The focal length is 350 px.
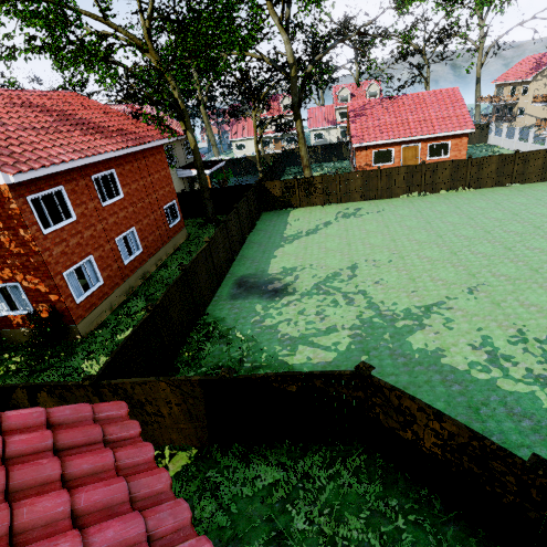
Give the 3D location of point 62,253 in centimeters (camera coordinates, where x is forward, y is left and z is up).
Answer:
(1459, 836, 72)

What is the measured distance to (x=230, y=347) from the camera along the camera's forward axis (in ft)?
42.8

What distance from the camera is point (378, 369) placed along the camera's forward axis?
421 inches

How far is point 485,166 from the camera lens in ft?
87.2

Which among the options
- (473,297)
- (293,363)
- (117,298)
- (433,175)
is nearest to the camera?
(293,363)

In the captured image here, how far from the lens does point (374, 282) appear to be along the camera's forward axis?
16.0 m

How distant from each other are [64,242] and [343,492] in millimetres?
13758

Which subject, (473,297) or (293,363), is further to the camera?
(473,297)

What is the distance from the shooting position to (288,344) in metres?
12.7

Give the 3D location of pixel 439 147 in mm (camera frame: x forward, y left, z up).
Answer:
(32601, -15265, 11439)

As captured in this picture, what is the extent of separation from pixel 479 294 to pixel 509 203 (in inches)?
517

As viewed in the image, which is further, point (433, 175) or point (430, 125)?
point (430, 125)

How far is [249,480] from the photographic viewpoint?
7.89m

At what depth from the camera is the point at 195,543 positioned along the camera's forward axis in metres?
3.38

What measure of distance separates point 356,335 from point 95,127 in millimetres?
17097

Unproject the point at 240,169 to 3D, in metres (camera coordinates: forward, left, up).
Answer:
(49.09, 4.36, 13.81)

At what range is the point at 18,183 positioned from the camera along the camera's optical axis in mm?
13011

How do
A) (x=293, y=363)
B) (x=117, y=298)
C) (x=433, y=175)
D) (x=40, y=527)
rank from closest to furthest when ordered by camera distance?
(x=40, y=527) → (x=293, y=363) → (x=117, y=298) → (x=433, y=175)

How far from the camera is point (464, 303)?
13.3 m

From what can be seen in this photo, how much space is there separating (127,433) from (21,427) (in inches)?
49.3

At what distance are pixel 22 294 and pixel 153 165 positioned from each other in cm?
1125

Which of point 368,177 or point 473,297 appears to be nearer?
point 473,297

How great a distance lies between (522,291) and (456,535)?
10.5 metres
